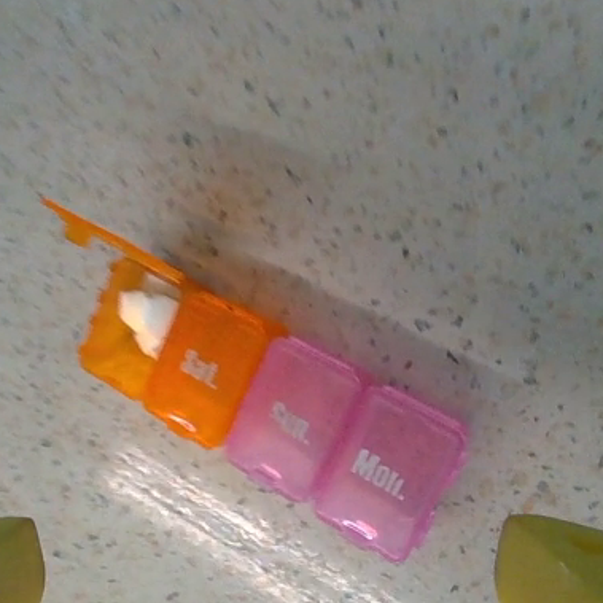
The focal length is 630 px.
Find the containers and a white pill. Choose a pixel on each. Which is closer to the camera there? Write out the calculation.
Containers: at (272, 398), depth ≈ 16.8 cm
White pill: at (143, 317), depth ≈ 19.0 cm
Comparison: 16.8 < 19.0
Answer: containers
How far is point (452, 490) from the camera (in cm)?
17.2
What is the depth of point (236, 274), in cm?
19.9
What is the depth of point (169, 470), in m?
0.206
